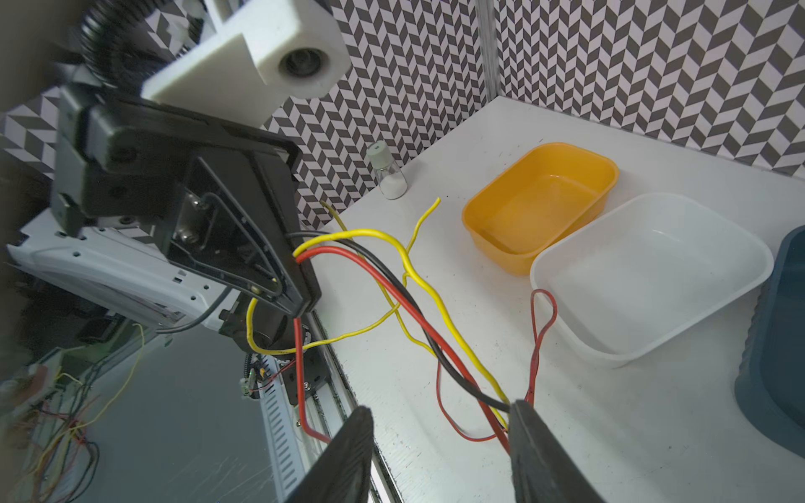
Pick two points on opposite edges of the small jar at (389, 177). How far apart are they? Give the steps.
Physical size ≈ 13.9 cm
Edges: (372, 143), (399, 197)
Size in pixels = sqrt((399 - 372)^2 + (197 - 143)^2) = 60 px
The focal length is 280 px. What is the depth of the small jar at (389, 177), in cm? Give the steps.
Distance from the camera = focal length * physical size / size in pixels = 280 * 13.9 / 60 = 64.9 cm
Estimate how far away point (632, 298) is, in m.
0.403
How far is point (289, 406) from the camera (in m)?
0.447
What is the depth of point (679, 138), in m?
0.527
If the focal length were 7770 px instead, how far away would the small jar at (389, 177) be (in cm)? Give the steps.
Distance from the camera = focal length * physical size / size in pixels = 7770 * 13.9 / 60 = 1800.0 cm
